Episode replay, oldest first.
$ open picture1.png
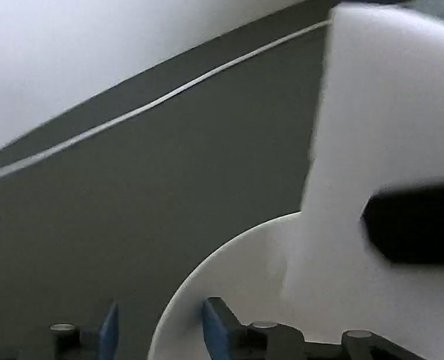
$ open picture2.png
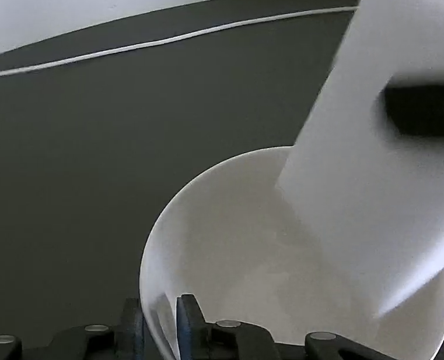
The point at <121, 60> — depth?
42.0 cm

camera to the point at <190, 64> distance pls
40.1 cm

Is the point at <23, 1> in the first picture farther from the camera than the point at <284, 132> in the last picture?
yes

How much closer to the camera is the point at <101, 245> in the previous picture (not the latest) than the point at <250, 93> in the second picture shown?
5.0 cm

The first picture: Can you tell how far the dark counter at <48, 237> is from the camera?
33.4 cm

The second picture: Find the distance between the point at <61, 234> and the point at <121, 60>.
21.3 cm

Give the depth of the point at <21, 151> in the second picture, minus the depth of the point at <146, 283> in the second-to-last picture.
6.6 cm

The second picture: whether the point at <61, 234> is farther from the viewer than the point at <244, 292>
yes

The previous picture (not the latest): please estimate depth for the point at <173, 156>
36.1 cm

